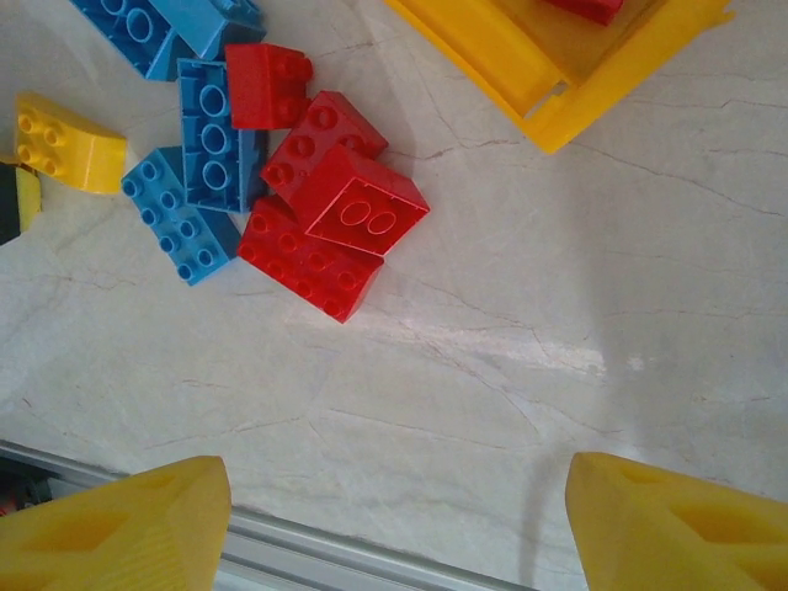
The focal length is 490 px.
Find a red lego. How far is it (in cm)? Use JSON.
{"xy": [333, 122], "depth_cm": 20.0}
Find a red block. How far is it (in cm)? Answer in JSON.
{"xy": [333, 276], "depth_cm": 22.2}
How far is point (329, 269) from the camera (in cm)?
22.1
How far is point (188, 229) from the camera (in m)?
0.237
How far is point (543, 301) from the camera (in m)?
0.217
